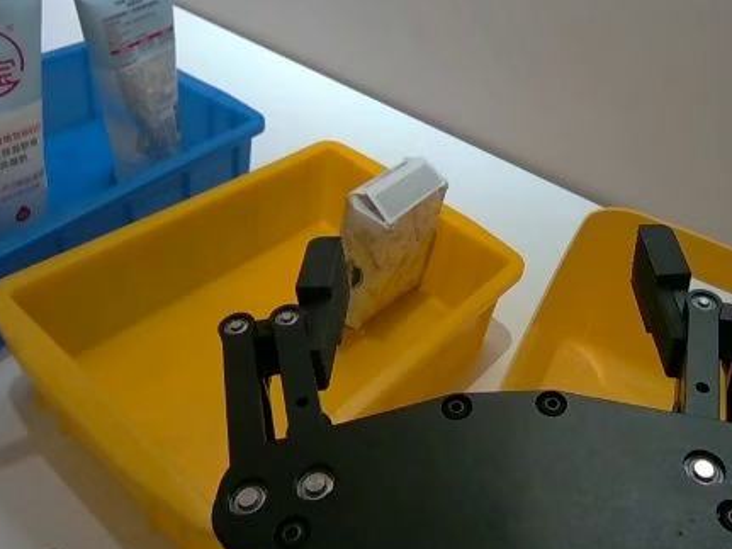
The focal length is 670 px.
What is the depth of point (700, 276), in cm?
40.5
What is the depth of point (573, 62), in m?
0.576
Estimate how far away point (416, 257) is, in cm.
43.9
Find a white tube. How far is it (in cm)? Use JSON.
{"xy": [133, 60], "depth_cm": 43.1}
